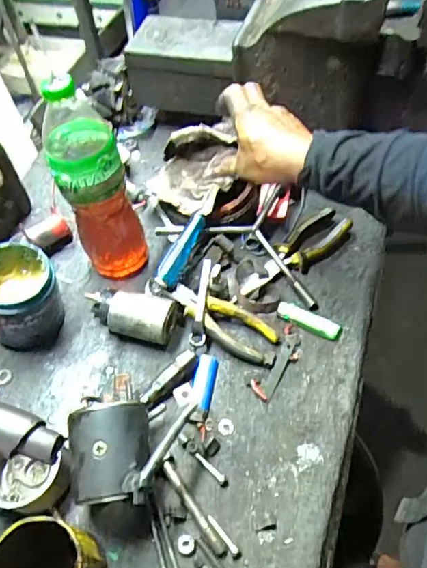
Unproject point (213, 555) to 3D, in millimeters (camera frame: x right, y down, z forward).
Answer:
(0, 264, 475)

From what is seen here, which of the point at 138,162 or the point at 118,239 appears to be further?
the point at 138,162

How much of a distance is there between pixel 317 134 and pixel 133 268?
0.28 meters

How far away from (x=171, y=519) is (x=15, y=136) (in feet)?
2.26

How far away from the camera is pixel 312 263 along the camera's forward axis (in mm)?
644

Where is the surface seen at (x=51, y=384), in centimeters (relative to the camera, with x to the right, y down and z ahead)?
(-18.9, 11.8, 57.0)

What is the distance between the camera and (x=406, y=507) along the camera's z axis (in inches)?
22.49

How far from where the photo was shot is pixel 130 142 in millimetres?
769

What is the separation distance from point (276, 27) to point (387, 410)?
1.06 m

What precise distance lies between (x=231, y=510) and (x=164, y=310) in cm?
23.0

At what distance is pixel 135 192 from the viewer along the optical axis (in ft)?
2.29

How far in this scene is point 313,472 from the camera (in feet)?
1.68

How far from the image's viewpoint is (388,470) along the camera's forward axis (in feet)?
4.25

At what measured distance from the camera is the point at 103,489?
441mm

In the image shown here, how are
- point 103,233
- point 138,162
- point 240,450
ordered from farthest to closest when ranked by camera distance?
1. point 138,162
2. point 103,233
3. point 240,450

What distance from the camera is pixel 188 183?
0.64 metres

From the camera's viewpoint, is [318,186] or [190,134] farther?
[190,134]

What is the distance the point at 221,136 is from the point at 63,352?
0.33m

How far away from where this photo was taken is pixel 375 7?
0.56m

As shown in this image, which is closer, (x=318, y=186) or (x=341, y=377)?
(x=318, y=186)

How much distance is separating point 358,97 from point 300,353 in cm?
36.5

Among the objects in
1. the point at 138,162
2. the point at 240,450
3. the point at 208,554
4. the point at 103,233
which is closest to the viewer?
the point at 208,554

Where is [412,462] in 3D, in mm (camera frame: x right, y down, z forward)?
(528, 475, 1294)
